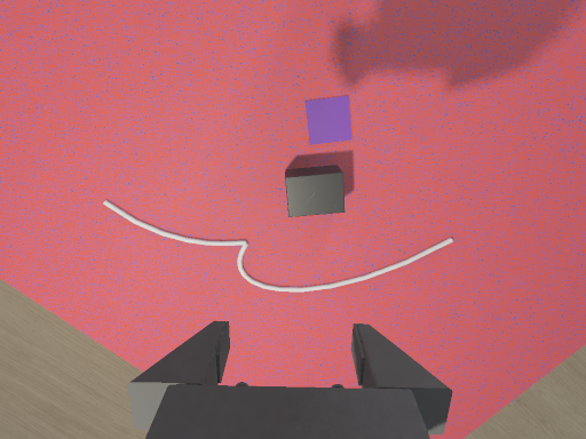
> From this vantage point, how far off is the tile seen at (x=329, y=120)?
447 mm
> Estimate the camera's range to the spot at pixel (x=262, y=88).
438 mm
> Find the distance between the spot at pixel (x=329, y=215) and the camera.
486 mm
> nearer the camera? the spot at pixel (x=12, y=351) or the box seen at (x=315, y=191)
the box seen at (x=315, y=191)
